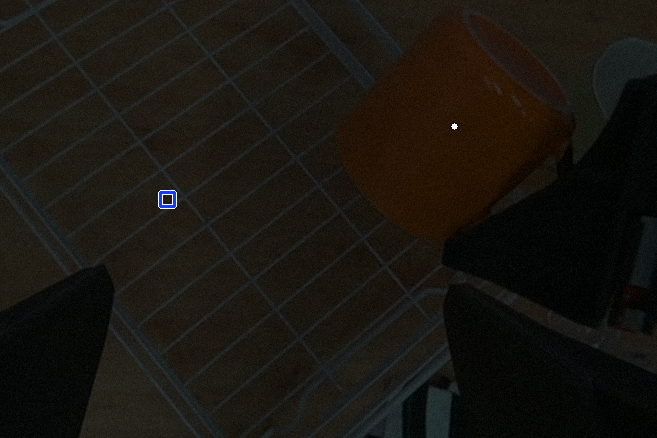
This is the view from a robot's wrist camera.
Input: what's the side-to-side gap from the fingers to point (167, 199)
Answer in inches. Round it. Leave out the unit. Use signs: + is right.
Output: -4
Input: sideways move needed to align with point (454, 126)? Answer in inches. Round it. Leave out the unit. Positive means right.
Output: 3
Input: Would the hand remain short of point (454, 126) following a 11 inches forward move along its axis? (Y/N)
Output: N.
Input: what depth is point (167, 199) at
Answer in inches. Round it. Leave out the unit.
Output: 18
